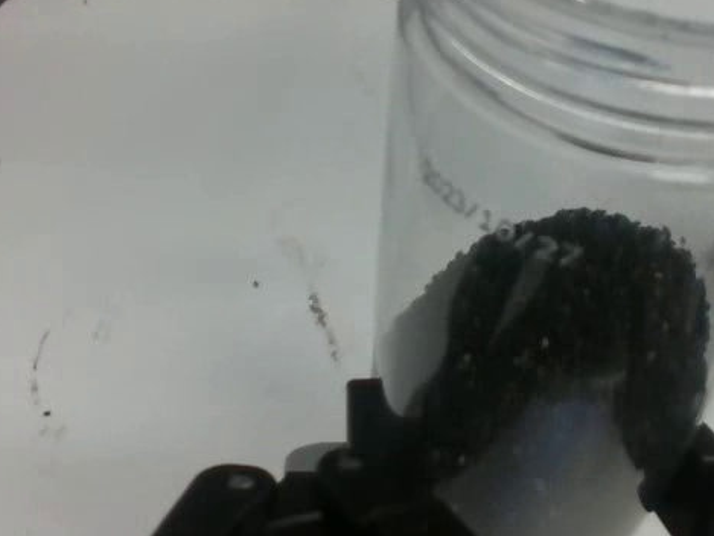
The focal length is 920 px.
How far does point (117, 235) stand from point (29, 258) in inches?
1.57

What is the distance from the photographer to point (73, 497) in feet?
1.10

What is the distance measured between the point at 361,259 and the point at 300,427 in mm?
92

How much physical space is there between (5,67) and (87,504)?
30.1 centimetres

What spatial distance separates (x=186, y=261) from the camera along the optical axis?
41.6cm

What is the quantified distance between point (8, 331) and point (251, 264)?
0.11m

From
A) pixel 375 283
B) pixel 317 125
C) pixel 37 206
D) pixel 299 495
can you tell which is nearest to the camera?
pixel 299 495

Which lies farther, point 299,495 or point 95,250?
point 95,250

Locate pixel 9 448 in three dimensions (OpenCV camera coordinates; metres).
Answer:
(-0.130, 0.068, 0.349)

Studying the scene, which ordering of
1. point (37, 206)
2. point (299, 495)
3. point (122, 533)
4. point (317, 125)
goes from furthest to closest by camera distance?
point (317, 125) → point (37, 206) → point (122, 533) → point (299, 495)

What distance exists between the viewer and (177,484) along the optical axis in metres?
0.34

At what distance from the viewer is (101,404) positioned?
36.2 cm

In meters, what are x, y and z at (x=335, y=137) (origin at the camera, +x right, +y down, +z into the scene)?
(-0.011, -0.067, 0.474)

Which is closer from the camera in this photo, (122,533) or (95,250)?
(122,533)

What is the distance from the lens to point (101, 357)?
37.9cm

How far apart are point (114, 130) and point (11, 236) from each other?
8.6 centimetres

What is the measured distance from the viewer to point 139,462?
343 millimetres

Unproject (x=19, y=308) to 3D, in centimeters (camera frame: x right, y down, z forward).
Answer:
(-14.6, 1.7, 39.9)

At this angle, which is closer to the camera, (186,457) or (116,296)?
(186,457)

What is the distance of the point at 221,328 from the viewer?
387 millimetres

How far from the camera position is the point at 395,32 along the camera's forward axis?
541 millimetres

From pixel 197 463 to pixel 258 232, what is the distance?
124 millimetres

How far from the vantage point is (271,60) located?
526 millimetres
